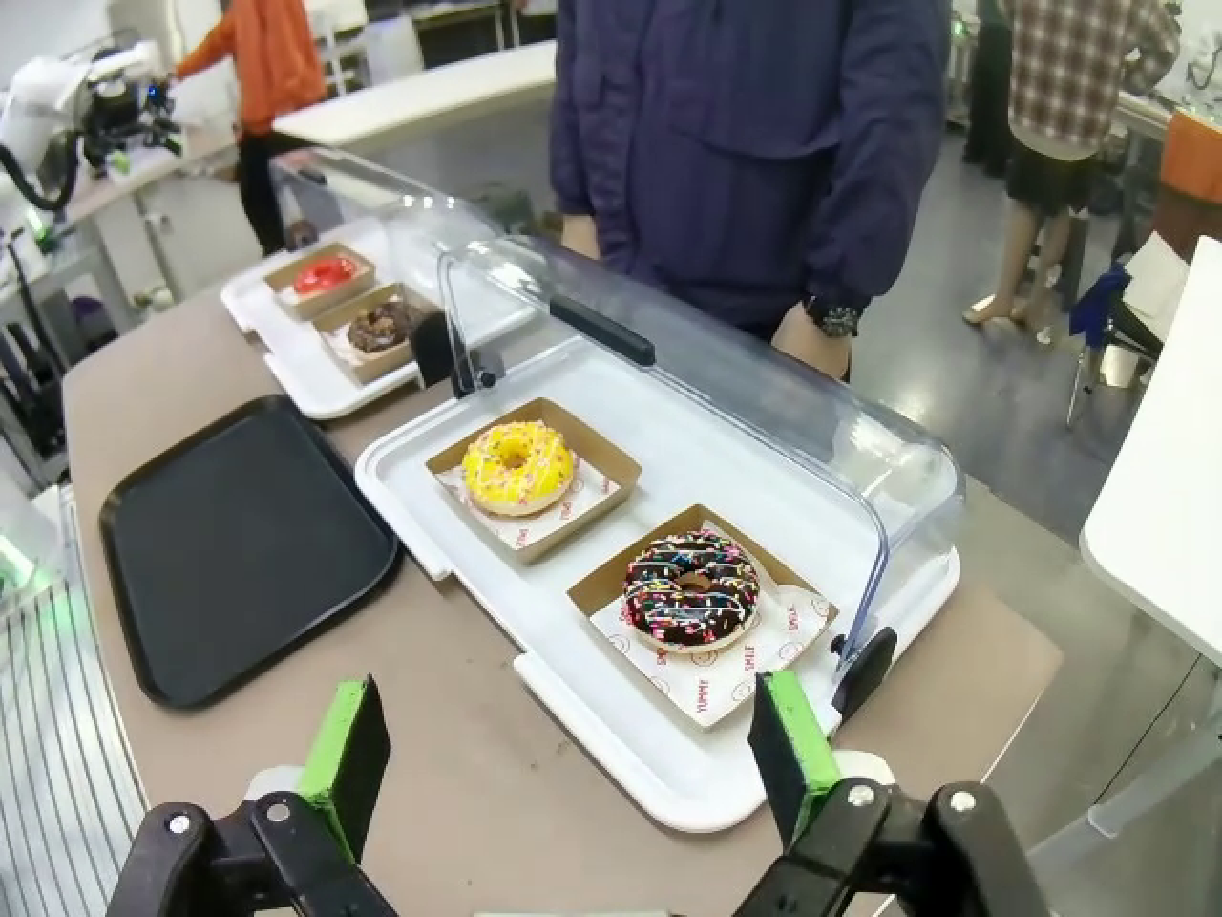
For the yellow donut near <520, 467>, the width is 9.0 centimeters.
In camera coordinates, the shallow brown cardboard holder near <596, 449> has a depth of 59.2 centimeters.
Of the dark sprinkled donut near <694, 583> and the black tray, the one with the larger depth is the black tray.
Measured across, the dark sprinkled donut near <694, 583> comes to 9.2 centimeters.
